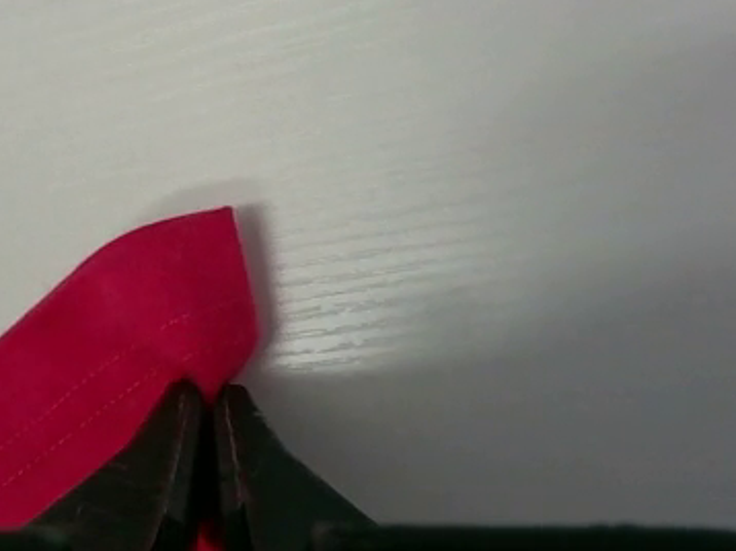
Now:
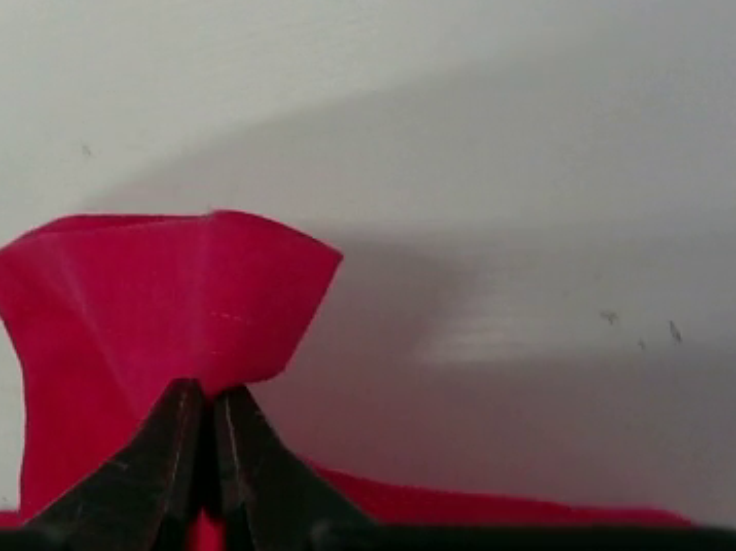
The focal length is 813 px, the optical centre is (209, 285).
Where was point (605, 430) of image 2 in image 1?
out of view
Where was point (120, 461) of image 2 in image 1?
on the gripper
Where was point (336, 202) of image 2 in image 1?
out of view
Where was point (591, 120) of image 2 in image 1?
hidden
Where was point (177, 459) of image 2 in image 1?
on the gripper
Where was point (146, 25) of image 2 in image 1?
out of view
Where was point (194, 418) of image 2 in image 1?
on the gripper
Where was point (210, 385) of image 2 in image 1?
on the gripper
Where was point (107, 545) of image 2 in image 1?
on the gripper
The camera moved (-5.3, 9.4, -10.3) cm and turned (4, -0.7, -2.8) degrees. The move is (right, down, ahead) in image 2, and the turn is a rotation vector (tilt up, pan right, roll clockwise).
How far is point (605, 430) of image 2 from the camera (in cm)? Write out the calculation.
Match in image 1: out of view, so can't triangulate
Depth by eye: about 21.5 cm
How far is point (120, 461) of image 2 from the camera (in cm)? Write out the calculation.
Match in image 1: it moves with the camera, so can't triangulate
Depth by eye: about 10.1 cm
